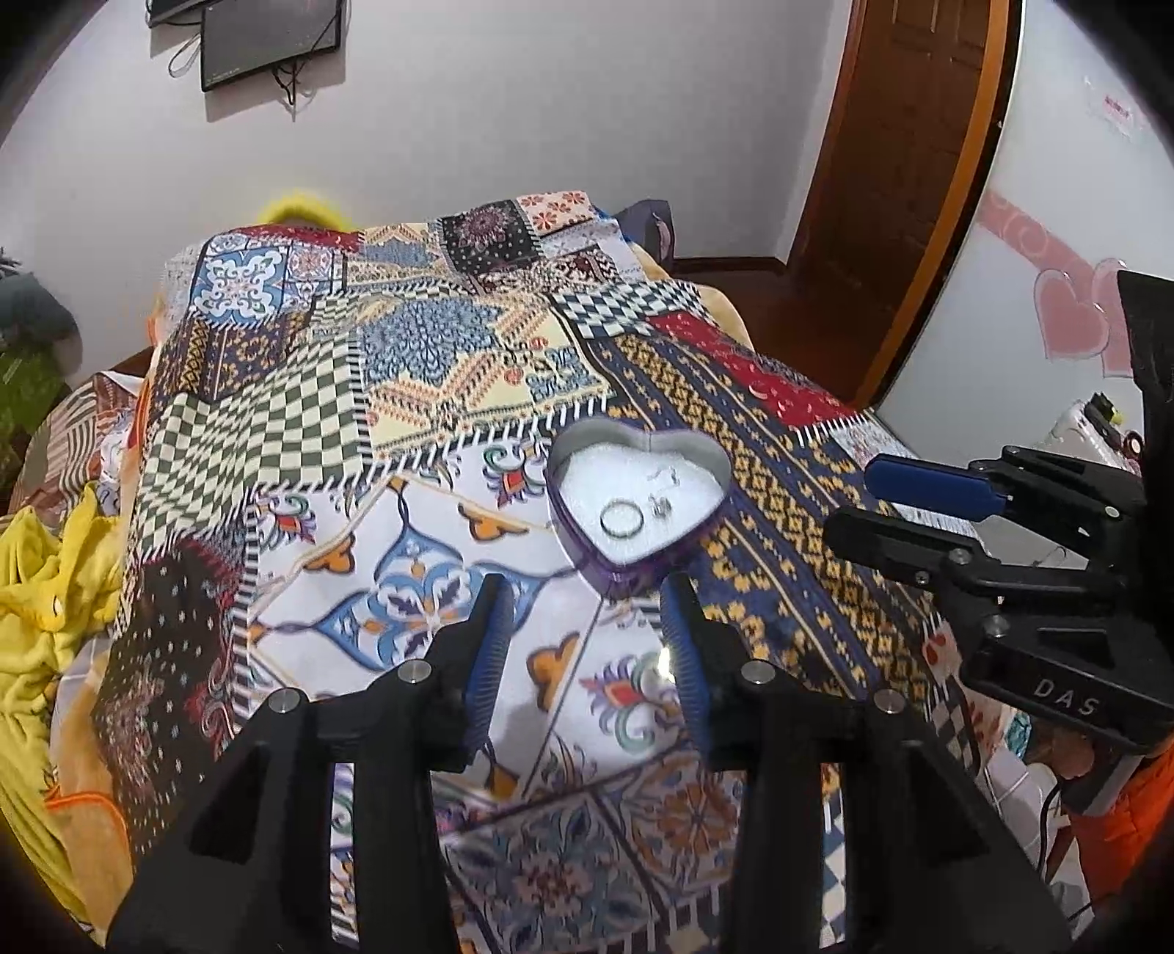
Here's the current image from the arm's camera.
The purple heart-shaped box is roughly 0.083 m across.
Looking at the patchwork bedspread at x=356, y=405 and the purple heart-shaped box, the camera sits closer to the purple heart-shaped box.
